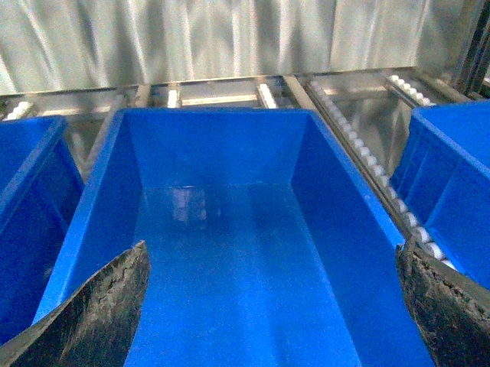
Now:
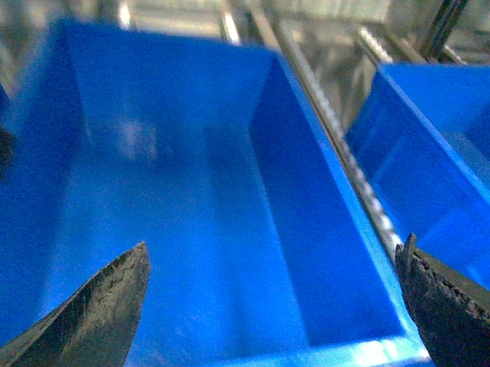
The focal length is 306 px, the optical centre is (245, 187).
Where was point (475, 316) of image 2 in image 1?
on the gripper
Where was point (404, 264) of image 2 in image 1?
on the gripper
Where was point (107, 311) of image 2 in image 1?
on the gripper
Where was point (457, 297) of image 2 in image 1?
on the gripper
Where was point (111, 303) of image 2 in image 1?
on the gripper
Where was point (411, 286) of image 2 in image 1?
on the gripper
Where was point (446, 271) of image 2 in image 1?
on the gripper
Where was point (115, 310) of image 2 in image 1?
on the gripper
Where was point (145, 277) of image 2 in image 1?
on the gripper
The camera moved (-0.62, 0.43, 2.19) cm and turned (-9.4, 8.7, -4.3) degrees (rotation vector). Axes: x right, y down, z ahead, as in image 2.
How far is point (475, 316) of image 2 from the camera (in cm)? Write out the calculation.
Match in image 1: it moves with the camera, so can't triangulate
Estimated depth ≈ 7.0 cm
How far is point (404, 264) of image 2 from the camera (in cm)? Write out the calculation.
Match in image 1: it moves with the camera, so can't triangulate
Estimated depth ≈ 9.3 cm
